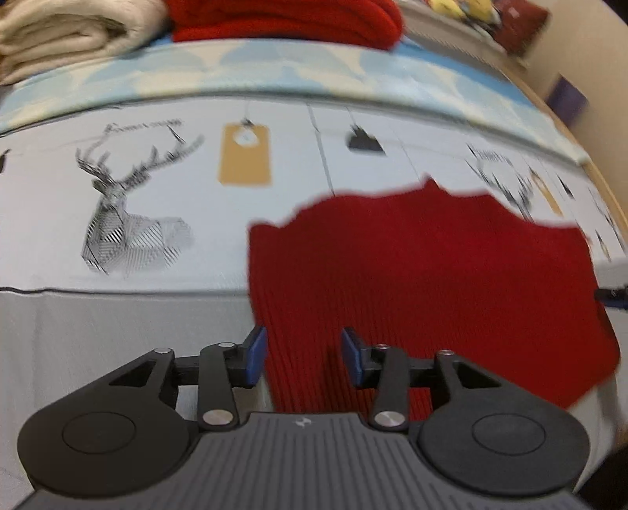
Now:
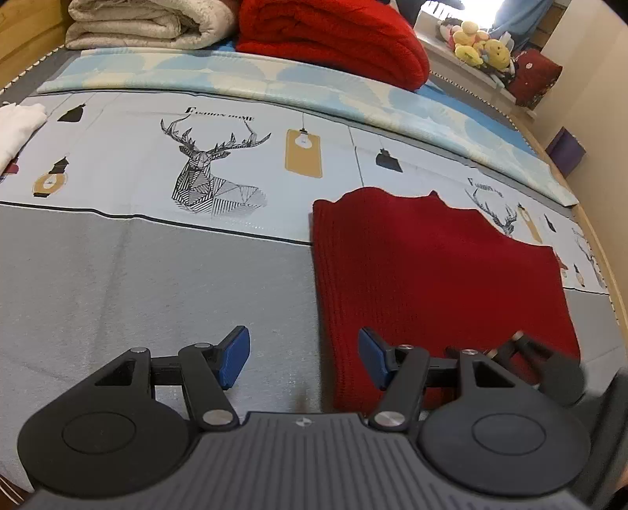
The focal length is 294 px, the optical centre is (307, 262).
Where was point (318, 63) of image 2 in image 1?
[270, 37]
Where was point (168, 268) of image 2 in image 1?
[84, 357]
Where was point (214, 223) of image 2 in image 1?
[130, 284]
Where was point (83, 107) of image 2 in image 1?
[7, 153]
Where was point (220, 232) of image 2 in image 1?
[137, 297]
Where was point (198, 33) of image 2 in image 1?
[125, 34]
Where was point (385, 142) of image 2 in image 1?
[358, 117]
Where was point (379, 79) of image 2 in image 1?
[346, 42]
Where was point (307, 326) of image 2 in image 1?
hidden
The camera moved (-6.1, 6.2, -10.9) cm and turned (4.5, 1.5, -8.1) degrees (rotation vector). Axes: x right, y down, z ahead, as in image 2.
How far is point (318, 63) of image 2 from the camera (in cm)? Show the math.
Same point in image 1: (270, 37)
Lens distortion: too large to triangulate
Estimated depth ≈ 68.3 cm
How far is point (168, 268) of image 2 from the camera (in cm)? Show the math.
Same point in image 1: (84, 357)
Lens distortion: too large to triangulate
Estimated depth ≈ 28.7 cm
